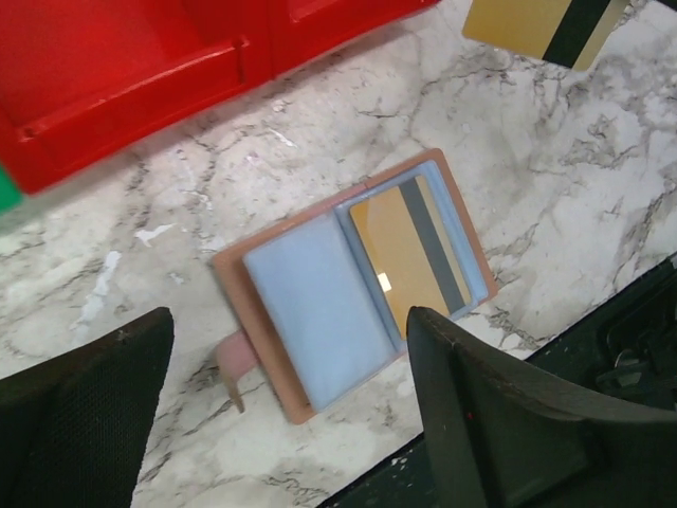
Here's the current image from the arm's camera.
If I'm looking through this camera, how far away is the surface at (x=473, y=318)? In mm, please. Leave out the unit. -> 308
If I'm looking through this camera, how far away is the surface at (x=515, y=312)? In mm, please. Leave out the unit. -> 324
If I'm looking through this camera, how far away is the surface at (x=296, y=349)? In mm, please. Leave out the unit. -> 236
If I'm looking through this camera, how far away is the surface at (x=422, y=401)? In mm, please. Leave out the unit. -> 137
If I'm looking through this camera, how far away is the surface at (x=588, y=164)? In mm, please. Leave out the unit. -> 359
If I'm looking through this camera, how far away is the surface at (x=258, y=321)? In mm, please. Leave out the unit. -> 240
